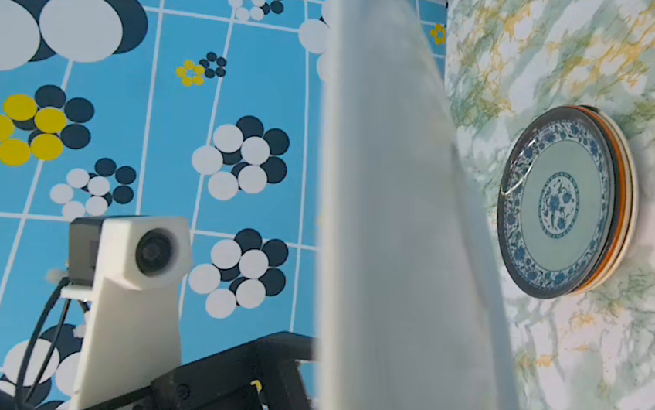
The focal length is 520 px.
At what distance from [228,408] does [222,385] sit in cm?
1.2

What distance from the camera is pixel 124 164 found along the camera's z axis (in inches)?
27.39

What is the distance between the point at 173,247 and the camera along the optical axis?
299 millimetres

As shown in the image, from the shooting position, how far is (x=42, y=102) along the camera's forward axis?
68.0 cm

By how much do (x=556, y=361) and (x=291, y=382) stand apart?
0.243m

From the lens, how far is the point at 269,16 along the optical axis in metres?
0.733

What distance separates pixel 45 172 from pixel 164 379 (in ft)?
1.544

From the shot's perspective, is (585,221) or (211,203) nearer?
(585,221)

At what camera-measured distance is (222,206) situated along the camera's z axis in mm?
716

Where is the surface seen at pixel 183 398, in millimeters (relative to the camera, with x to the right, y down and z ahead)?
(-64, 86, 281)

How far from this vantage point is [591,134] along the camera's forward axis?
357 millimetres

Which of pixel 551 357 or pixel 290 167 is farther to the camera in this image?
pixel 290 167

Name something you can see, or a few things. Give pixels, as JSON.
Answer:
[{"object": "plate", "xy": [406, 329]}]

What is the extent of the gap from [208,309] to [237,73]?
0.925 ft

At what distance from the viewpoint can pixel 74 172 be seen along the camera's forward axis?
685mm

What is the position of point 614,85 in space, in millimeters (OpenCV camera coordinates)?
(229, -90, 373)

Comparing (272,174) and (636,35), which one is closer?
(636,35)

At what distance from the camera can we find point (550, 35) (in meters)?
0.459
